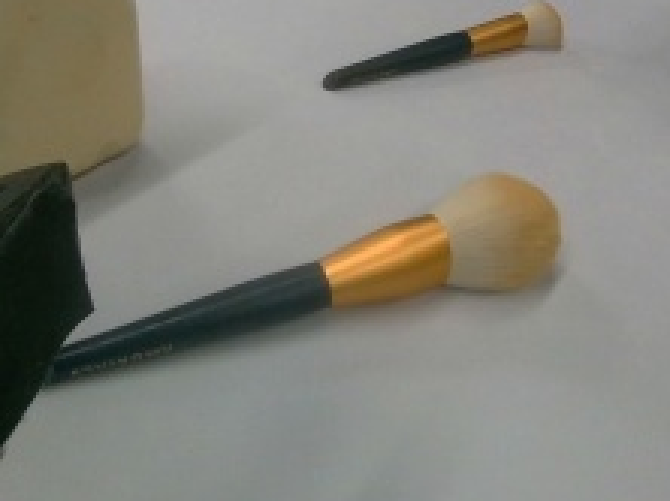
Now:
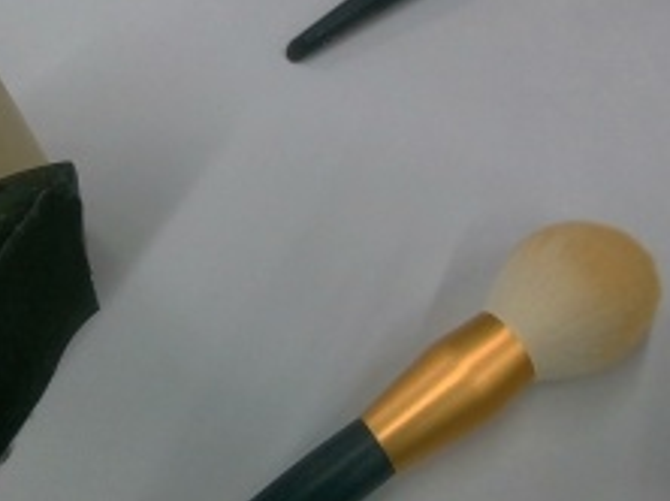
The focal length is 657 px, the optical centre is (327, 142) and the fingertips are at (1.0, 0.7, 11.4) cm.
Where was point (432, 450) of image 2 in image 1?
[364, 303]
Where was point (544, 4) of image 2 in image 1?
[528, 93]
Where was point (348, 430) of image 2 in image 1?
[303, 266]
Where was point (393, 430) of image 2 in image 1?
[338, 268]
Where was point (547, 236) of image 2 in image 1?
[483, 178]
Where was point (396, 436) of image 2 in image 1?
[339, 273]
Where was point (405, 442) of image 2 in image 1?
[344, 280]
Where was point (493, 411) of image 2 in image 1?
[417, 293]
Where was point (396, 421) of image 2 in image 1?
[342, 262]
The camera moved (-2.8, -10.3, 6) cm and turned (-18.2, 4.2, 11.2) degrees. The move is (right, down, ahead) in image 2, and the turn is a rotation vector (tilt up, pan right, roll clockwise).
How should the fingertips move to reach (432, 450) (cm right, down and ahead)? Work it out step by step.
Same point in image 1: (364, 303)
Lens distortion: small
Without the rotation = (364, 303) rotated by (18.2, -4.2, -11.2) degrees = (325, 87)
Disparity in y = 87 - 450 = -363 px
Pixels from centre = 87 - 142 = -55 px
Depth = (focal length · move down - pixels from centre · move ahead) / disparity = (657 · (-10.3) - (-55) · 6) / (-363) = (-6767.1 - (-330)) / (-363) = -6437.1 / (-363) = 17.7 cm
Right of the camera = (x - centre x) · depth / focal length = (432 - 327) · 17.7 / 657 = 2.8 cm
Down from the camera = (y - centre y) · depth / focal length = (450 - 142) · 17.7 / 657 = 8.3 cm
Offset = (right, down, depth) - fingertips = (2.8, 8.3, 17.7) - (1.0, 0.7, 11.4) = (1.8, 7.6, 6.3) cm
Between the fingers? no
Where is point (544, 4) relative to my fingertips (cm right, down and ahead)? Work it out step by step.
Same point in image 1: (528, 93)
Lens distortion: small
Without the rotation = (528, 93) rotated by (18.2, -4.2, -11.2) degrees = (456, -163)
Disparity in y = -163 - 4 = -167 px
Pixels from centre = -163 - 142 = -305 px
Depth = (focal length · move down - pixels from centre · move ahead) / disparity = (657 · (-10.3) - (-305) · 6) / (-167) = (-6767.1 - (-1830)) / (-167) = -4937.1 / (-167) = 29.6 cm
Right of the camera = (x - centre x) · depth / focal length = (544 - 327) · 29.6 / 657 = 9.8 cm
Down from the camera = (y - centre y) · depth / focal length = (4 - 142) · 29.6 / 657 = -6.2 cm
Offset = (right, down, depth) - fingertips = (9.8, -6.2, 29.6) - (1.0, 0.7, 11.4) = (8.8, -6.9, 18.2) cm
Between the fingers? no
